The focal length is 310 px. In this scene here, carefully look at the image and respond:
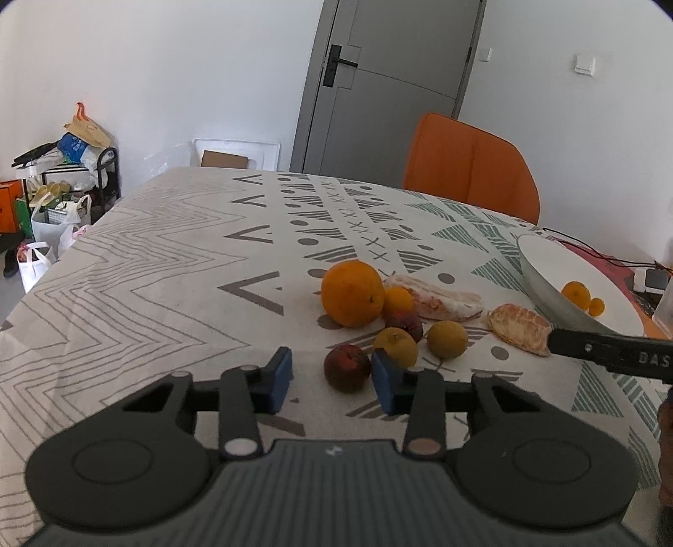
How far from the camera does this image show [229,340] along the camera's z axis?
6.73 inches

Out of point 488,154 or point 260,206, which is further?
point 488,154

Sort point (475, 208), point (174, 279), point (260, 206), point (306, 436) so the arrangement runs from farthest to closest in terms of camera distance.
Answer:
point (475, 208) > point (260, 206) > point (174, 279) > point (306, 436)

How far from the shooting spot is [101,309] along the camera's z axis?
161 mm

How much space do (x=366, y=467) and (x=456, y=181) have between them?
2.742ft

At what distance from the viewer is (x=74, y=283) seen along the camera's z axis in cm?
17.0

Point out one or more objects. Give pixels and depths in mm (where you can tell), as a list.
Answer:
- shoe rack [63, 181]
- grey door [387, 84]: 1401 mm

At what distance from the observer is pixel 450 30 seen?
1.228m

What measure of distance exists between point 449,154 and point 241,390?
80.9 cm

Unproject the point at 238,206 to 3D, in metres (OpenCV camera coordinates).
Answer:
(-0.103, -0.081, 0.321)

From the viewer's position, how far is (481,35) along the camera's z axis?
4.006 ft

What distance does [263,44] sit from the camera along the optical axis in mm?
1183

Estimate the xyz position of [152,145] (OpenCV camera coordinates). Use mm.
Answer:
(-971, -724, 1353)

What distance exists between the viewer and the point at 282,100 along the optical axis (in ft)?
4.524

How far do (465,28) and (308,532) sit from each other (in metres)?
2.036

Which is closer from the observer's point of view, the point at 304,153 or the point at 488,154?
the point at 488,154

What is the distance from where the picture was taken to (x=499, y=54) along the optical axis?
112.5 cm

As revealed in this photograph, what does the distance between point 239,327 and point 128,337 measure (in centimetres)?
6.9
